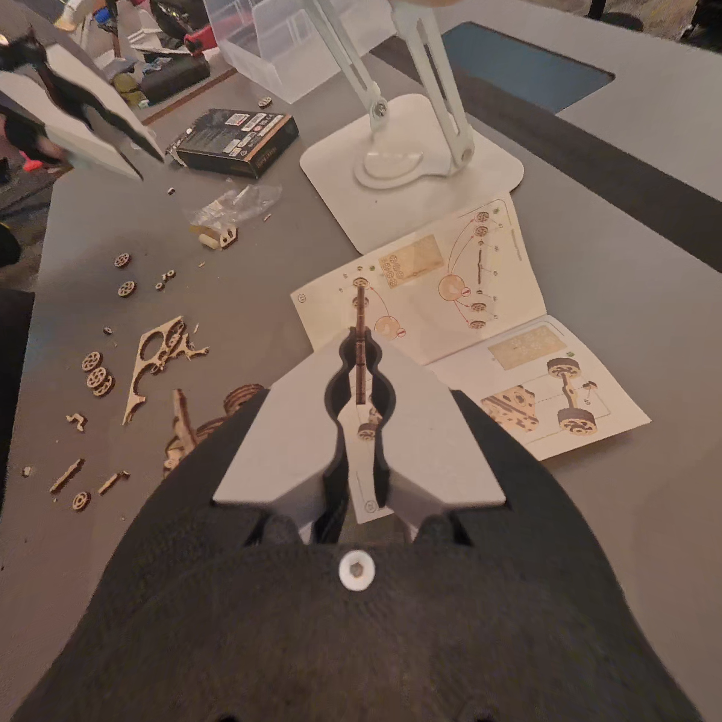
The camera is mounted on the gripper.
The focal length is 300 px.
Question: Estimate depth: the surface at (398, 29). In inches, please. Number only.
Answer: 7.1

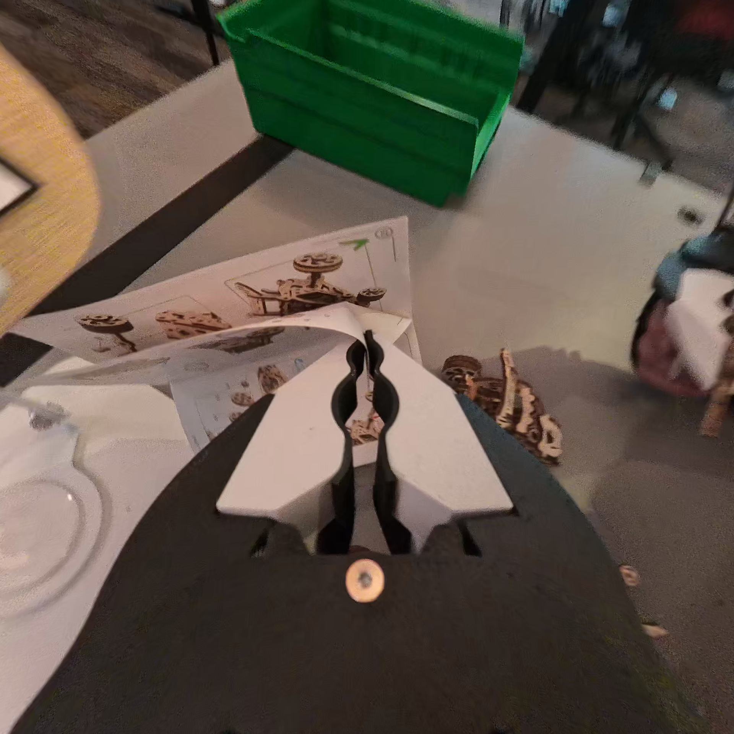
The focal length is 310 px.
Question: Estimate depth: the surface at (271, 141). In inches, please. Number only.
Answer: 15.5

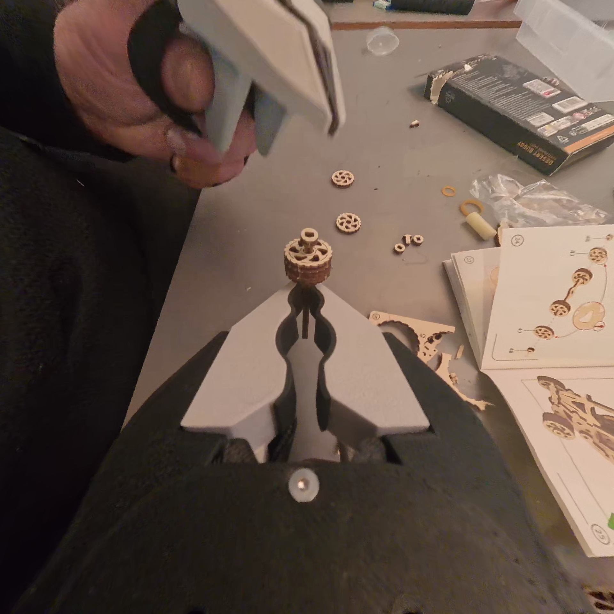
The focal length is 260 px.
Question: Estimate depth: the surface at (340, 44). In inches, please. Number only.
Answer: 15.5

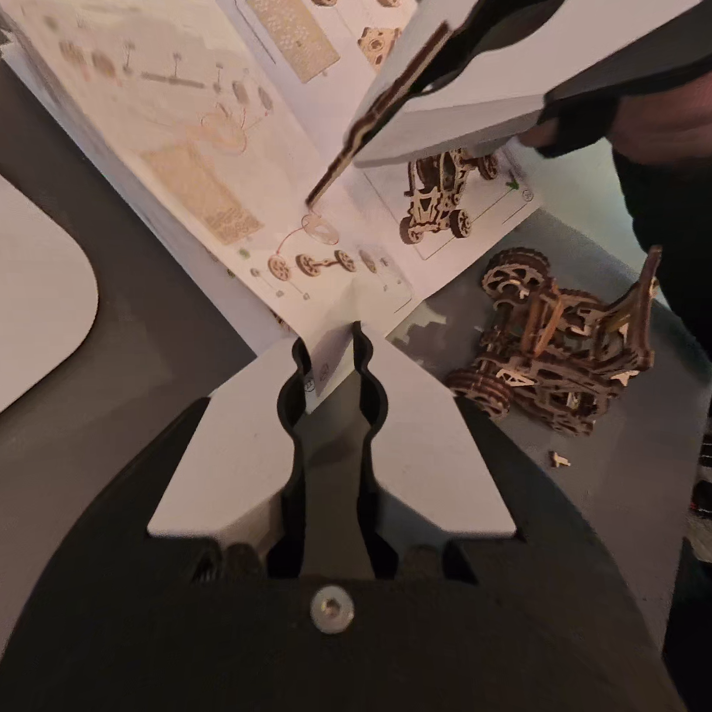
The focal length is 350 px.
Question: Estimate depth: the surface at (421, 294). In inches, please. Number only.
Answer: 7.4

